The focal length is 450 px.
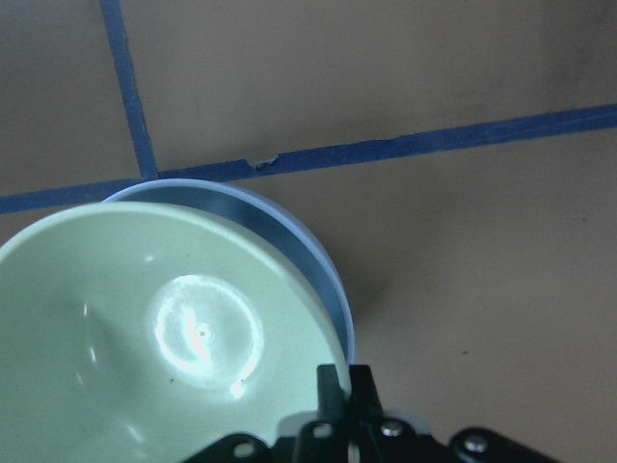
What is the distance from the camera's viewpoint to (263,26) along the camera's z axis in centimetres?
20.5

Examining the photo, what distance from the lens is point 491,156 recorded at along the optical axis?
202 mm

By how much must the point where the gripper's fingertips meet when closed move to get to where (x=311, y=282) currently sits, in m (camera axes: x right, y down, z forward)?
(-0.011, -0.035, 0.047)

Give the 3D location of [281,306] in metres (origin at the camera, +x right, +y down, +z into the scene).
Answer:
(-0.011, 0.029, 0.177)

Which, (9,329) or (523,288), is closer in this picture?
(9,329)

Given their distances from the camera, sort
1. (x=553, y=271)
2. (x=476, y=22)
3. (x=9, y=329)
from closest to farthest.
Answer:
(x=9, y=329) < (x=476, y=22) < (x=553, y=271)

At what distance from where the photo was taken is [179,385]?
0.195m

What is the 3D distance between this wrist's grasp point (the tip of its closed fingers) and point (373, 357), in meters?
0.083

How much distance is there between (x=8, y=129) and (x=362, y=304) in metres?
0.214

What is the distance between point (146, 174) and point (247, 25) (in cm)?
9.1

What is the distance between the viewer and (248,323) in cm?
19.0

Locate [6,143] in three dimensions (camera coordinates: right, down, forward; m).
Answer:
(-0.167, -0.049, 0.245)

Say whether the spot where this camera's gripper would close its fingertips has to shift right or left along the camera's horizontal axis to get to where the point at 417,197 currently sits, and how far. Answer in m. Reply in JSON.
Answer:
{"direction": "right", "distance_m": 0.039}

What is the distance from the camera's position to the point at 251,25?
0.674 feet

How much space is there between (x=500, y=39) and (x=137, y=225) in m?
0.166

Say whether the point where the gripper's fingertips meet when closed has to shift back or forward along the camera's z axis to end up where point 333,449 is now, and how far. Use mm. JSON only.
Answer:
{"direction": "back", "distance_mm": 54}

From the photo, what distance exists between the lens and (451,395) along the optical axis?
0.238m

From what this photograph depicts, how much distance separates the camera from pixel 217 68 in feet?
0.701

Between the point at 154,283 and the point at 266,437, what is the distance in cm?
7.9

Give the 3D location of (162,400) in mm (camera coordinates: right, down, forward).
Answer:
(-64, 73, 193)

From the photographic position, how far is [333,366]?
159mm

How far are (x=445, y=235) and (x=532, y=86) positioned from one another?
75 mm

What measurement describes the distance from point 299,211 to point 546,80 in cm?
12.4

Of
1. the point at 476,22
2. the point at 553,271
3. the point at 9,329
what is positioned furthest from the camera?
the point at 553,271

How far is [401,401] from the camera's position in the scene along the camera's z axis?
0.803 feet

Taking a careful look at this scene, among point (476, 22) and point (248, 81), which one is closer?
point (476, 22)

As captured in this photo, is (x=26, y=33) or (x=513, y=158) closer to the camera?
(x=513, y=158)
